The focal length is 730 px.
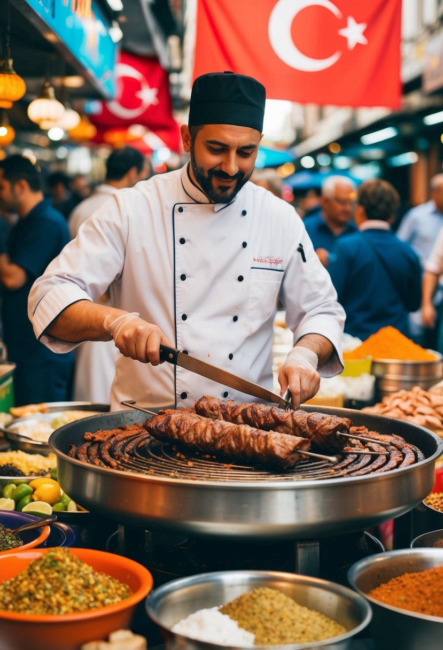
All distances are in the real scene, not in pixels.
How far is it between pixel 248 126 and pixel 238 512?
1568 millimetres

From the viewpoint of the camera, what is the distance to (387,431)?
2.69m

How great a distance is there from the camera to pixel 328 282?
329cm

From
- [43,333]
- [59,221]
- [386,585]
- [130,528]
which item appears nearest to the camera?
[386,585]

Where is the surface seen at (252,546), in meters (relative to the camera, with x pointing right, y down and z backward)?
(0.09, 0.66, -2.18)

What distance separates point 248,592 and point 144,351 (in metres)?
0.90

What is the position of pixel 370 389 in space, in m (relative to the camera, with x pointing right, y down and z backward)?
(0.99, 0.43, -4.85)

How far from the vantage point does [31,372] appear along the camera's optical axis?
19.4 feet

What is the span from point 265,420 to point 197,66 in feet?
8.75

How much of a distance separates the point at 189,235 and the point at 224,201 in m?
0.21

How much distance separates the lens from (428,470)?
6.88 ft

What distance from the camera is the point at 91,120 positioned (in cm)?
983

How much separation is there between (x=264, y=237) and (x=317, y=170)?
23.4 meters

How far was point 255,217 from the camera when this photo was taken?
326 centimetres

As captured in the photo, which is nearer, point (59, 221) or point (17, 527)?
point (17, 527)

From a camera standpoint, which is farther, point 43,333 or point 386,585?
point 43,333

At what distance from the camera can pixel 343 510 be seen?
1.87 metres

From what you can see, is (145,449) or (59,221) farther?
(59,221)

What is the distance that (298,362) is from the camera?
2.68m

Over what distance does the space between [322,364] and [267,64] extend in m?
2.22

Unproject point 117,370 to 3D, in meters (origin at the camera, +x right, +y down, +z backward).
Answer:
(-0.46, 0.20, -3.25)

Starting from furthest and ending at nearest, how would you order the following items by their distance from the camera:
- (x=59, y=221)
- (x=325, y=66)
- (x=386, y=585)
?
(x=59, y=221)
(x=325, y=66)
(x=386, y=585)

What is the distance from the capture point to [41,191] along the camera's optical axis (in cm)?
609
